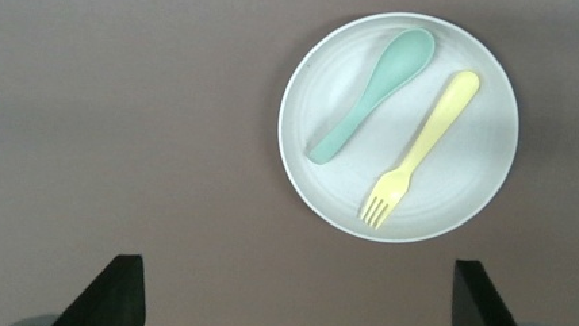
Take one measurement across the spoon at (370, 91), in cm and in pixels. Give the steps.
True size ≈ 14.7 cm
Opposite edges: (307, 155), (429, 33)
Size in the image = √((429 - 307)² + (155 - 33)²) = 173 px
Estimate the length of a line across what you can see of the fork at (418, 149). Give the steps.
True size ≈ 16.2 cm
Opposite edges: (365, 222), (474, 74)
Size in the image = √((474 - 365)² + (222 - 74)²) = 184 px
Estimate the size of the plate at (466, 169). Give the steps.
True size ≈ 20.1 cm
Opposite edges: (279, 127), (517, 127)
Size in the image = 517 - 279 = 238 px
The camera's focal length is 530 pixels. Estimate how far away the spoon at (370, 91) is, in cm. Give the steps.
Distance from the camera = focal length · true size / size in the image = 530 · 14.7 / 173 = 45.0 cm
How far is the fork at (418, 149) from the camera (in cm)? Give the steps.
Distance from the camera = focal length · true size / size in the image = 530 · 16.2 / 184 = 46.7 cm
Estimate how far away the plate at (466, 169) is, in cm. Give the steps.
Distance from the camera = focal length · true size / size in the image = 530 · 20.1 / 238 = 44.8 cm
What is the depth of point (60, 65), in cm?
45.5
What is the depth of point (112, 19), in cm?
44.6
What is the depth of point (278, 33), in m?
0.447
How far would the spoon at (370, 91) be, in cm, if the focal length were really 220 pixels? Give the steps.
Distance from the camera = focal length · true size / size in the image = 220 · 14.7 / 173 = 18.7 cm
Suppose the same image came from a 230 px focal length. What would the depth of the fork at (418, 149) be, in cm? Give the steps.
Distance from the camera = focal length · true size / size in the image = 230 · 16.2 / 184 = 20.2 cm
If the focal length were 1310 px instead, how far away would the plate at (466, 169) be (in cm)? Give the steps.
Distance from the camera = focal length · true size / size in the image = 1310 · 20.1 / 238 = 110.6 cm
